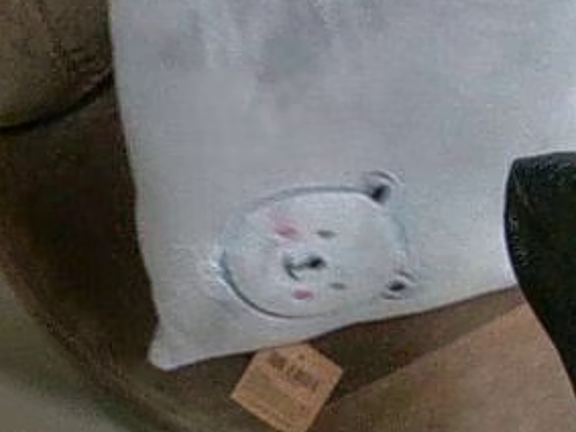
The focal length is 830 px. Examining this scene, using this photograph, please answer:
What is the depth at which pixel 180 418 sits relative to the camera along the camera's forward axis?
41.9 cm

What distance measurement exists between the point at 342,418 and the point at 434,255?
4.09 inches

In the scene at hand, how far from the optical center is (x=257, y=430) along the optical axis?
418mm

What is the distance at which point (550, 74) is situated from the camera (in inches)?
13.50

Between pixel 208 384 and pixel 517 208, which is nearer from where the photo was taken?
pixel 517 208

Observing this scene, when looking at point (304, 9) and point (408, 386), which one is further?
point (408, 386)

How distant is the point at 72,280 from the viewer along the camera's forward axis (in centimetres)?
44.0

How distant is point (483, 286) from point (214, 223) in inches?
5.07

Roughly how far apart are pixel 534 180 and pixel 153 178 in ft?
0.877

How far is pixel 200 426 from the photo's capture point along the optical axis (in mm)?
418

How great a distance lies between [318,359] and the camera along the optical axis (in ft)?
1.389

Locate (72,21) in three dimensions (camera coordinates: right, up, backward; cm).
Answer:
(-12.4, 11.1, -45.8)

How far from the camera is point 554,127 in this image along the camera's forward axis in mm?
350

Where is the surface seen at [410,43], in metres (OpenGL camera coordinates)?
(0.048, 0.068, -0.333)

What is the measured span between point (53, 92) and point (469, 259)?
24.9cm

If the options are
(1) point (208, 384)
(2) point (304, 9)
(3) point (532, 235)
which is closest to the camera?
(3) point (532, 235)

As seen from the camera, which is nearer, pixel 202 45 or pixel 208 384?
pixel 202 45

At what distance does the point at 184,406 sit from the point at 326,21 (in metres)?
0.205

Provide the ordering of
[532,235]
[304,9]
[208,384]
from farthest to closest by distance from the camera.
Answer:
[208,384], [304,9], [532,235]

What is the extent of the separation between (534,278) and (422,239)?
10.31 inches

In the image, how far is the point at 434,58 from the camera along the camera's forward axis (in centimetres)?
33.6

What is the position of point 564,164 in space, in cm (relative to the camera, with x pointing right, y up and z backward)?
(3.2, 0.6, -10.1)

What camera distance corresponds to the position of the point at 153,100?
0.339 meters
